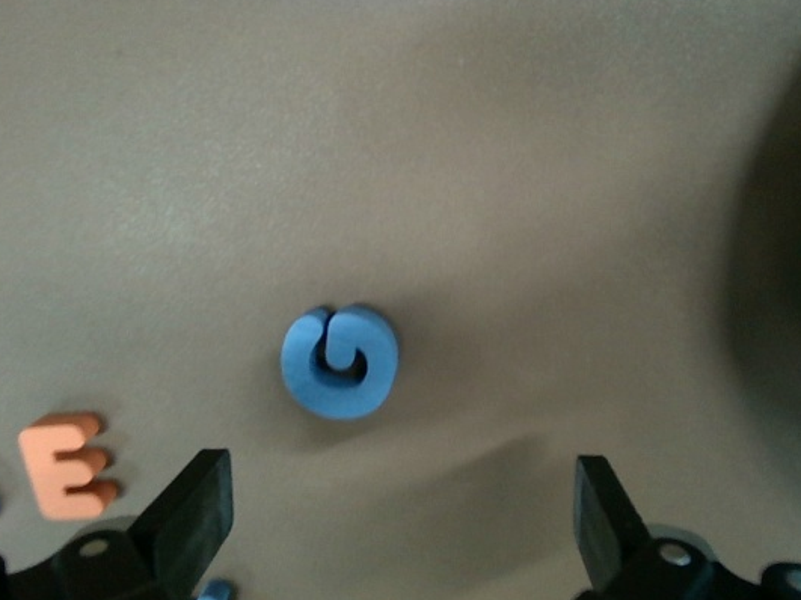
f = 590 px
Which side of the orange foam letter would you tap to send it away from the middle of the picture, left or right? Right.
Splitting the image down the middle and listing items per half, on which half's list, right or left, does the orange foam letter appear? Left.
